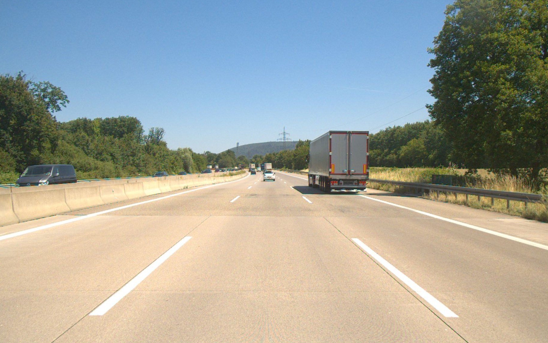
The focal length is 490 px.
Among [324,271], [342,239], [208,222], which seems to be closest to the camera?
[324,271]

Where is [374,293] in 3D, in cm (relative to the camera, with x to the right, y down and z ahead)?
(129, 149, 622)

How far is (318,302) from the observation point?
5.50m

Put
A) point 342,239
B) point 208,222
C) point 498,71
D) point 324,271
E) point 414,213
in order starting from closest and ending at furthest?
point 324,271
point 342,239
point 208,222
point 414,213
point 498,71

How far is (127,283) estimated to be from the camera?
6.64 m

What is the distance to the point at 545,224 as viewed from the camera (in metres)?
14.1

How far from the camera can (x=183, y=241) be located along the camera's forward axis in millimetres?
10525

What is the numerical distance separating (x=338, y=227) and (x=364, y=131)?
18.2 meters

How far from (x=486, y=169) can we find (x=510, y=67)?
701 cm

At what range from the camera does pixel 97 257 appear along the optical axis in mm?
8571

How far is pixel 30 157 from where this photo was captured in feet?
255

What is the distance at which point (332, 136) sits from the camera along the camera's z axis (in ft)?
99.1

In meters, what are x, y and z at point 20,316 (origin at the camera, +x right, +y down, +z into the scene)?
(-2.67, 1.44, 5.18)

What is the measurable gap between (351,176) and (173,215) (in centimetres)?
1644

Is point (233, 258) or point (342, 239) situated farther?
point (342, 239)

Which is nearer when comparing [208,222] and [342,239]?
[342,239]

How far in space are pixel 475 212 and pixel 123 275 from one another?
571 inches

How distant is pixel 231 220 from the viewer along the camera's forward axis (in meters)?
14.9

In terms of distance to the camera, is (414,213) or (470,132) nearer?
(414,213)

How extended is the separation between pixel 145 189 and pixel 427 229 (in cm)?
1913

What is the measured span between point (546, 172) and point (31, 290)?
97.7ft

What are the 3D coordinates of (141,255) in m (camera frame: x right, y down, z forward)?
(-2.36, 1.43, 8.70)

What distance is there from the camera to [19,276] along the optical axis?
710cm
